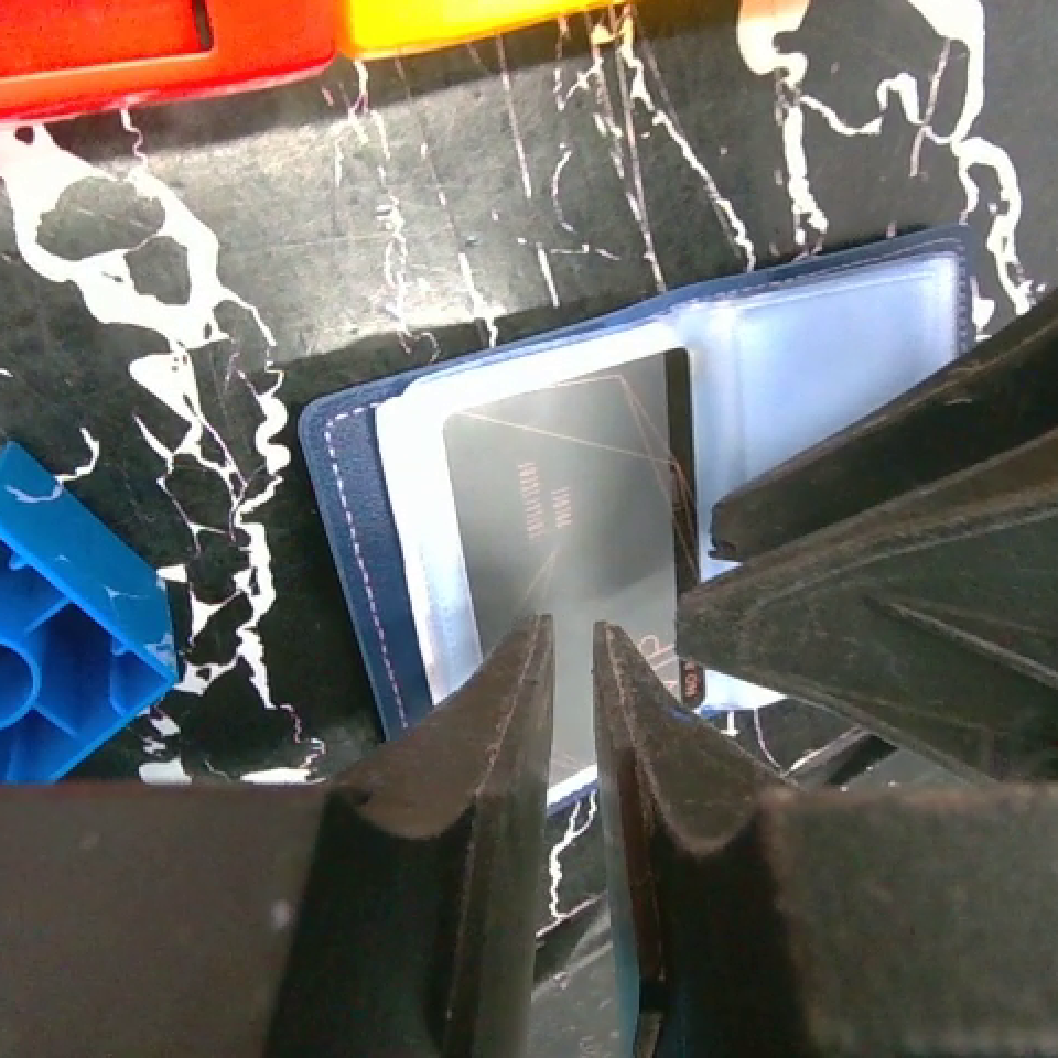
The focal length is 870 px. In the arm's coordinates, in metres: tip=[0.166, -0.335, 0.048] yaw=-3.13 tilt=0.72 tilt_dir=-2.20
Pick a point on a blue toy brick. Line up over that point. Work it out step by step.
Blue toy brick: pixel (3, 629)
Going straight down, the gripper lands at: (515, 595)
Error right in the picture ≈ -0.080 m
Error up in the picture ≈ 0.020 m (as if seen from straight overhead; perspective puts the point's pixel below the landing spot)
Picture right, in the arm's axes = (cos(yaw), sin(yaw)) = (cos(-3.13), sin(-3.13)) = (-1.000, -0.012)
Picture up, in the arm's axes = (-sin(yaw), cos(yaw)) = (0.012, -1.000)
Move = error right * picture right + error up * picture up = -0.080 * (-1.000, -0.012) + 0.020 * (0.012, -1.000) = (0.080, -0.019) m
Goal = tip + move = (0.166, -0.335) + (0.080, -0.019) = (0.246, -0.354) m
Length of the move = sqrt(0.080^2 + (-0.019)^2) = 0.082 m
Already lined up (within 0.02 m)? 0.082 >= 0.02, so no
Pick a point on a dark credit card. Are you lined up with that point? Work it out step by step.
Dark credit card: pixel (556, 519)
Going straight down, the gripper lands at: (515, 595)
Error right in the picture ≈ 0.008 m
Error up in the picture ≈ 0.014 m
Picture right, in the arm's axes = (cos(yaw), sin(yaw)) = (cos(-3.13), sin(-3.13)) = (-1.000, -0.012)
Picture up, in the arm's axes = (-sin(yaw), cos(yaw)) = (0.012, -1.000)
Move = error right * picture right + error up * picture up = 0.008 * (-1.000, -0.012) + 0.014 * (0.012, -1.000) = (-0.008, -0.014) m
Goal = tip + move = (0.166, -0.335) + (-0.008, -0.014) = (0.158, -0.349) m
Length of the move = sqrt((-0.008)^2 + (-0.014)^2) = 0.016 m
Lined up (within 0.02 m)? 0.016 < 0.02, so yes
